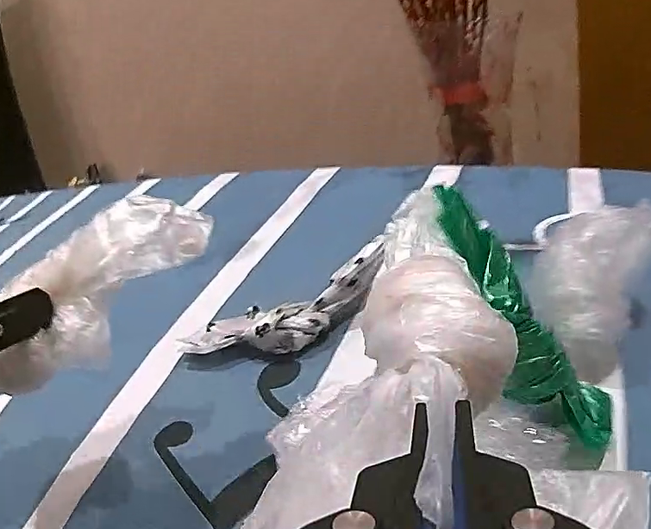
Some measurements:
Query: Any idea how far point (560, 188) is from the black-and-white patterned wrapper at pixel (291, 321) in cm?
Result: about 27.0 cm
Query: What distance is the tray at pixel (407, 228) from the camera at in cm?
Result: can't see any tray
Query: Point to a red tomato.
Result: no red tomato visible
